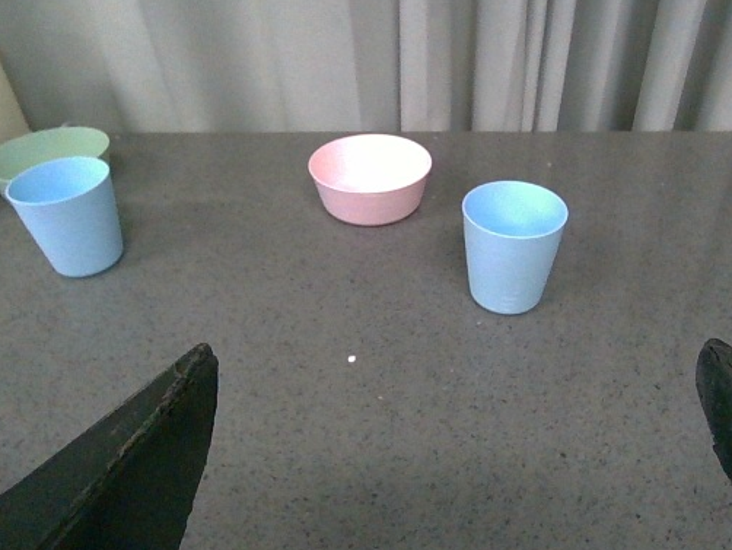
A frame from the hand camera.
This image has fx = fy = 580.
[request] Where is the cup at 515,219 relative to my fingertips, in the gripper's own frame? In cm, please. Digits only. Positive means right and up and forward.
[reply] +7.9, -16.2, +33.7
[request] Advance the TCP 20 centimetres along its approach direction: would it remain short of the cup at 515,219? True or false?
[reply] true
